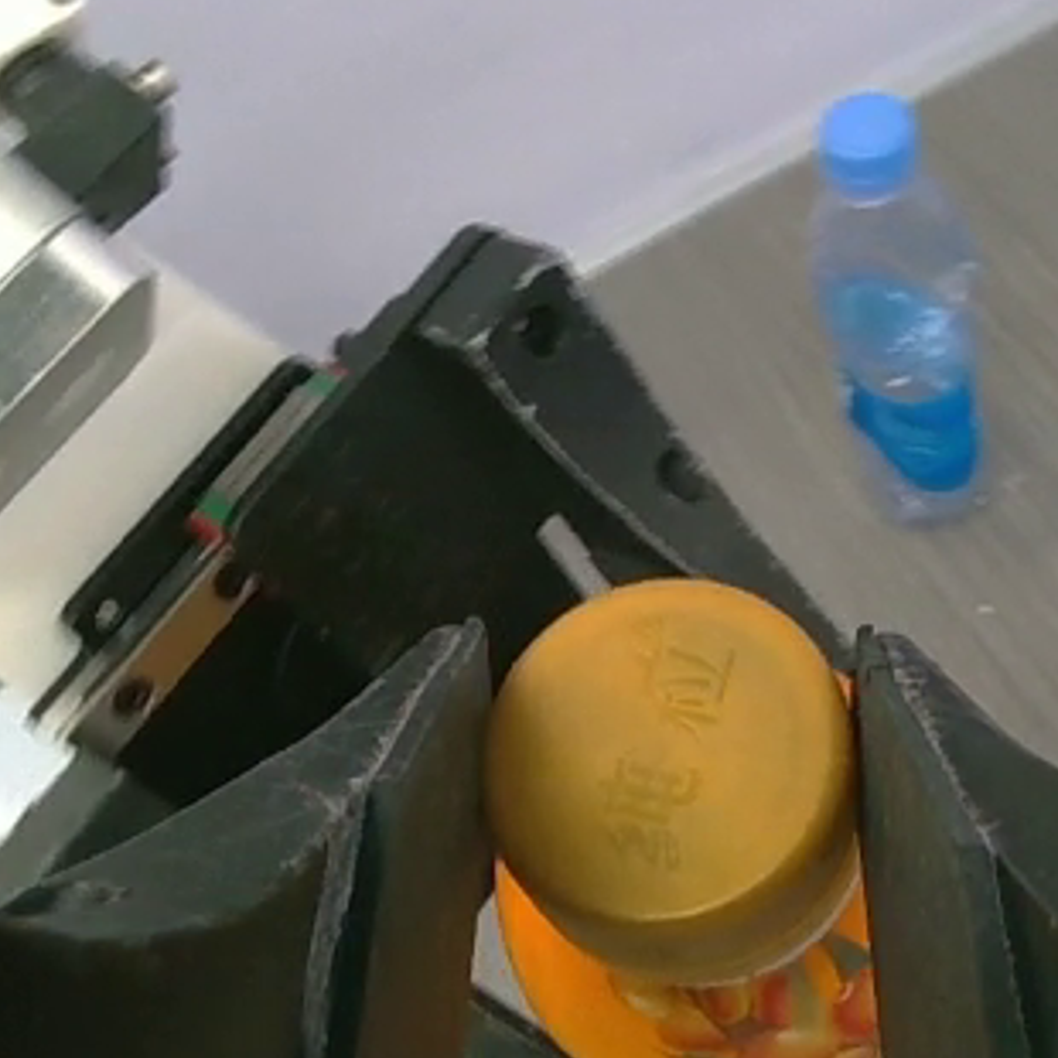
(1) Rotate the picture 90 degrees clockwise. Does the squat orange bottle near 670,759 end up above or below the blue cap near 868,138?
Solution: above
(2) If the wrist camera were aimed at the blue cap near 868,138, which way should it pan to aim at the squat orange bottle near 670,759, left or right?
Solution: left
